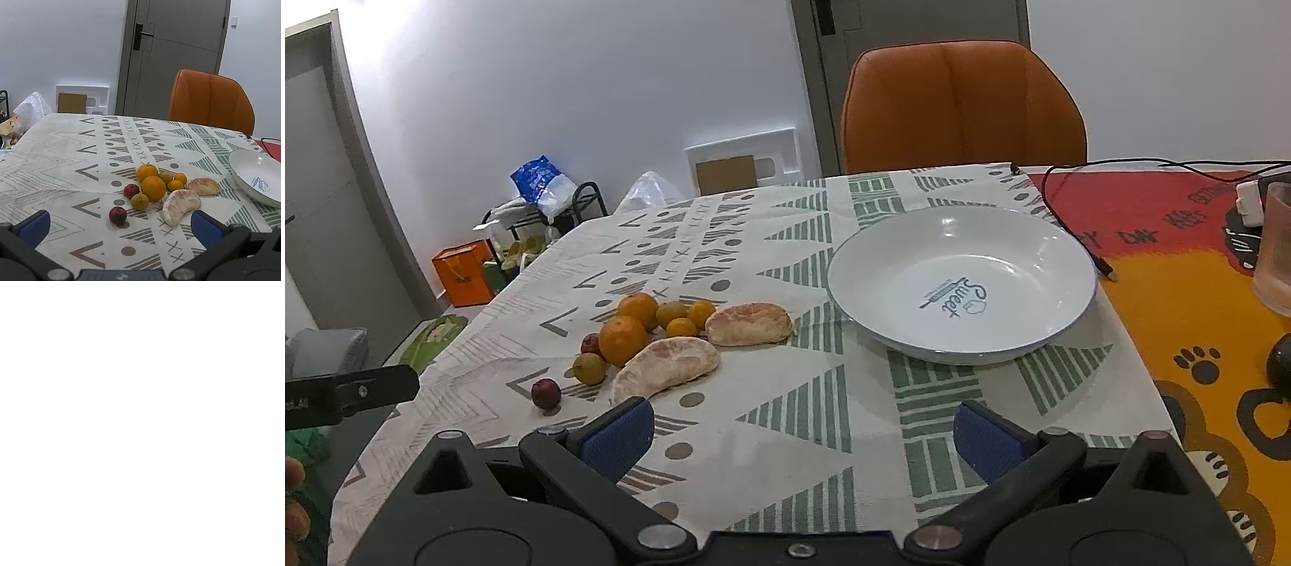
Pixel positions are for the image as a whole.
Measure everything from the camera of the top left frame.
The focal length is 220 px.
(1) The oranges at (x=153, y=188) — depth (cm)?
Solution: I'd say 34.0 cm.
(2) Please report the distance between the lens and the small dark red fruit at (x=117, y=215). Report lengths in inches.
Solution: That's 11.7 in.
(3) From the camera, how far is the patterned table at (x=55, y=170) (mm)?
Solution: Somewhere near 386 mm.
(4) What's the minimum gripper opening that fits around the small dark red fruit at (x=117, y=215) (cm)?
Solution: Best guess: 2.6 cm.
